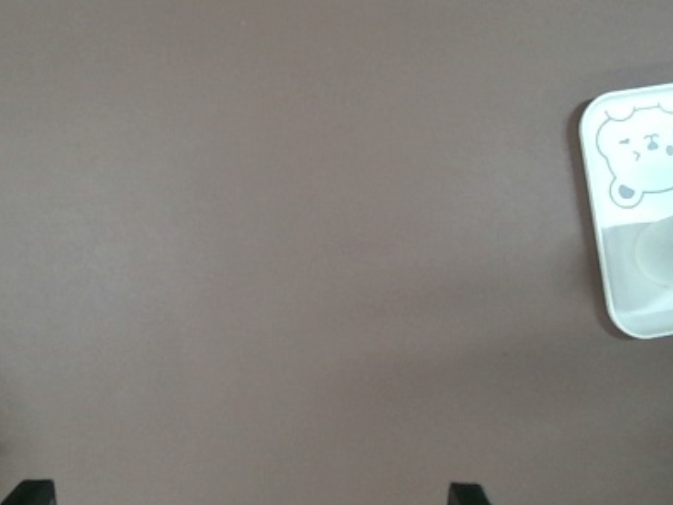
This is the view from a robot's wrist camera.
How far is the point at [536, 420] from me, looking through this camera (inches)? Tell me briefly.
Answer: It's roughly 23.6 in from the lens.
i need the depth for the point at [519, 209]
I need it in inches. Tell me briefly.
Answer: Maybe 23.9 in.
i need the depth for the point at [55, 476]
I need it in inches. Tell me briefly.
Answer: Maybe 21.9 in.
